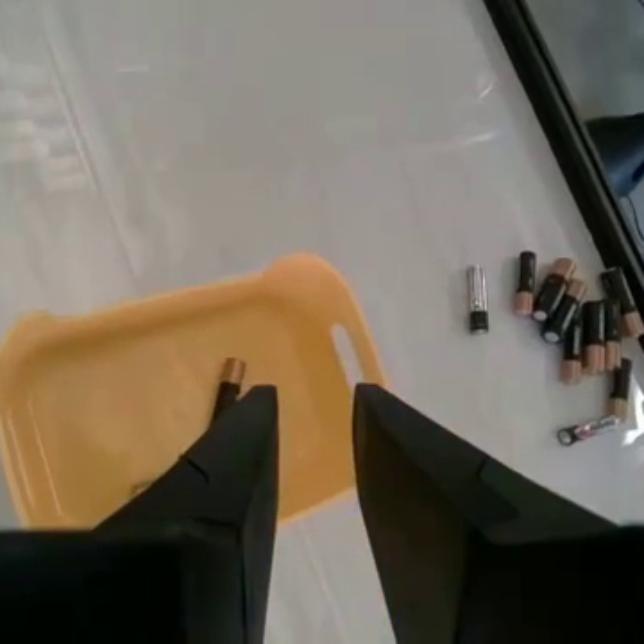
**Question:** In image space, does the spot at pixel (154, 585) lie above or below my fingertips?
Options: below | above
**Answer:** below

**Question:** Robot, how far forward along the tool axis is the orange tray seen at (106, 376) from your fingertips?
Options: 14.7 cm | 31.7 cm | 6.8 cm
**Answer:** 14.7 cm

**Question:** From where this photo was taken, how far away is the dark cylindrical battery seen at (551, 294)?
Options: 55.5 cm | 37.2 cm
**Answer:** 37.2 cm

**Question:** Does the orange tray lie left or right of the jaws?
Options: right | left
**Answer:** left

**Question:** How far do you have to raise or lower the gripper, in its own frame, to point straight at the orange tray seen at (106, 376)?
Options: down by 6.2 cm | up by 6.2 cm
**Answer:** down by 6.2 cm

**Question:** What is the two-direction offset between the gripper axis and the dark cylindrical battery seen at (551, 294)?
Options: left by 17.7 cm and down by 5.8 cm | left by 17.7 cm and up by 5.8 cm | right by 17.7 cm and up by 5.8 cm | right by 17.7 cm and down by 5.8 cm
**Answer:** right by 17.7 cm and down by 5.8 cm

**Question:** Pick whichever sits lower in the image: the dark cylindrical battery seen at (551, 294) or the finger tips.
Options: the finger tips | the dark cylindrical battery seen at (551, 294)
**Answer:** the finger tips

